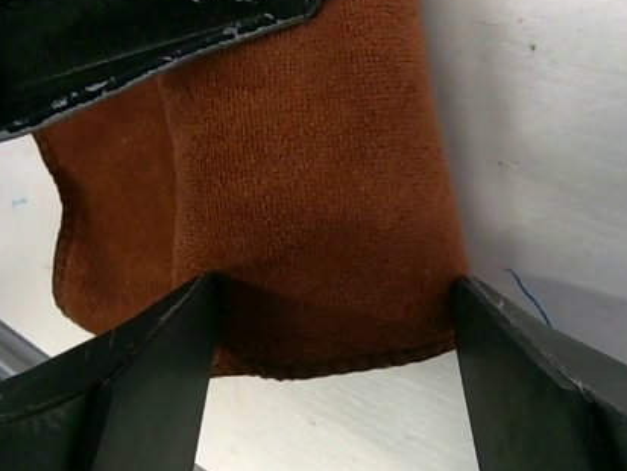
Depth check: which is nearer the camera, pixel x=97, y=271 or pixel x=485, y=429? pixel x=485, y=429
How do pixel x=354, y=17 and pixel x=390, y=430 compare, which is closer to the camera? pixel x=354, y=17
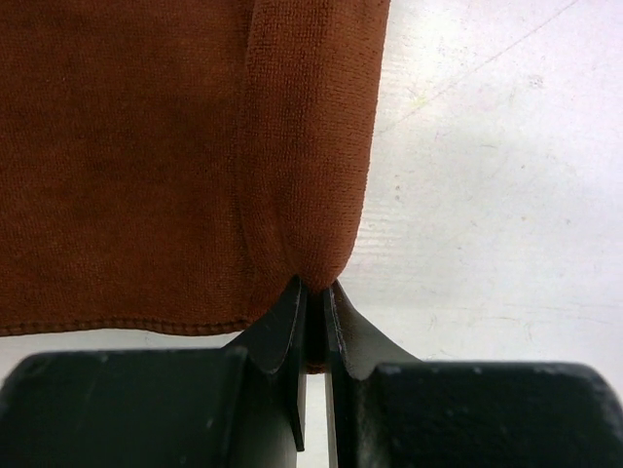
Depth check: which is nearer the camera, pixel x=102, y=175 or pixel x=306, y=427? pixel x=102, y=175
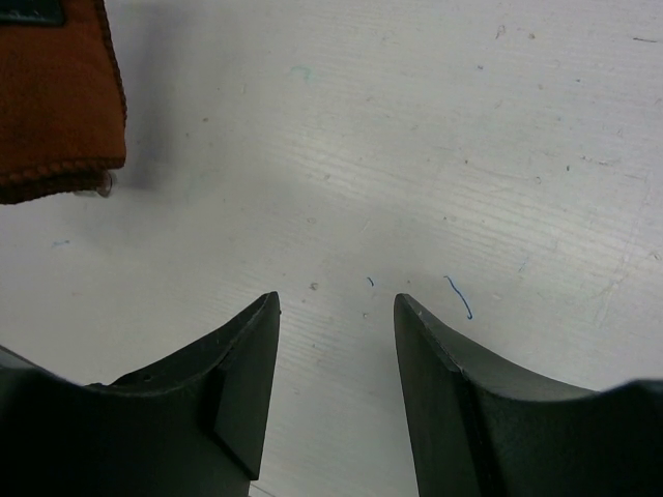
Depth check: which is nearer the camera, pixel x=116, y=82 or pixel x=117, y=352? pixel x=116, y=82
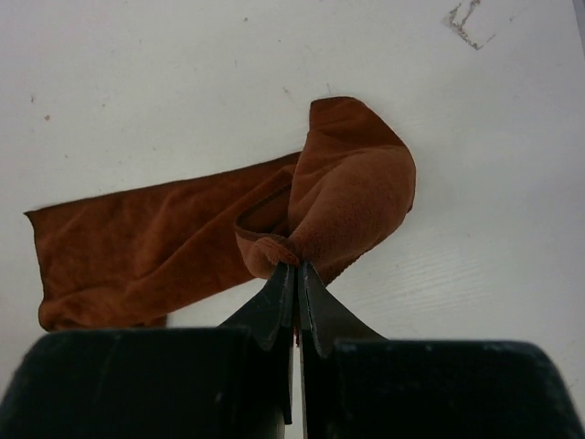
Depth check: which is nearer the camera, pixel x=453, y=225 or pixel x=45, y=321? pixel x=453, y=225
